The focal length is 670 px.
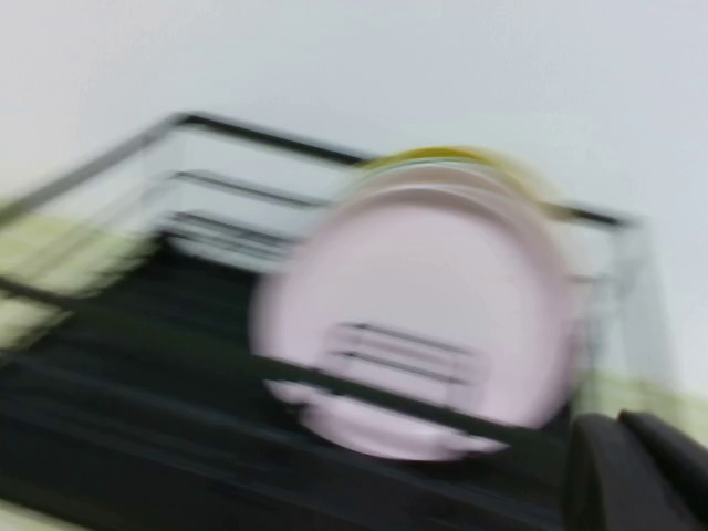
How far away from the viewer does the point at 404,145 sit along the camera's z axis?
0.53 m

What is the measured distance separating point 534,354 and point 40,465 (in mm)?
295

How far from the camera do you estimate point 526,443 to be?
30.2cm

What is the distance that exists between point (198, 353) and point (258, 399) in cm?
13.3

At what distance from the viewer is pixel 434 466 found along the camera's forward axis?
419mm

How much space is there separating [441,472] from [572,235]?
23.2cm

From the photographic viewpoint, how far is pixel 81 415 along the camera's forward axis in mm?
405

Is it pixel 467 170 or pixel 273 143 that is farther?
pixel 273 143

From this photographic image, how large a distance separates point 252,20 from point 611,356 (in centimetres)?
39.9

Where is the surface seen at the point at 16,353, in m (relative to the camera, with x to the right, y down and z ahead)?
(-0.218, 0.048, 0.439)

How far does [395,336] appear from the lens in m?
0.45

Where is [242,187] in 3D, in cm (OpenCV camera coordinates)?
(-9.5, -8.1, 58.5)

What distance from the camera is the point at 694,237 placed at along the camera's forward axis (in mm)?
515

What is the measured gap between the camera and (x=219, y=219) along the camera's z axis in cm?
60.6

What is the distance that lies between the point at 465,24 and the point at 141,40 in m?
0.26

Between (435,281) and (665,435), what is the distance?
0.33 m

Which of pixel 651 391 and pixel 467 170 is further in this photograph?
pixel 651 391

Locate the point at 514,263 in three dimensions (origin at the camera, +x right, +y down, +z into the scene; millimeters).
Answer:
(101, -10, 417)

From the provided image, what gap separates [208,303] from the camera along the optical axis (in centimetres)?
52.0

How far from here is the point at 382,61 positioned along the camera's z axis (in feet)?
1.65
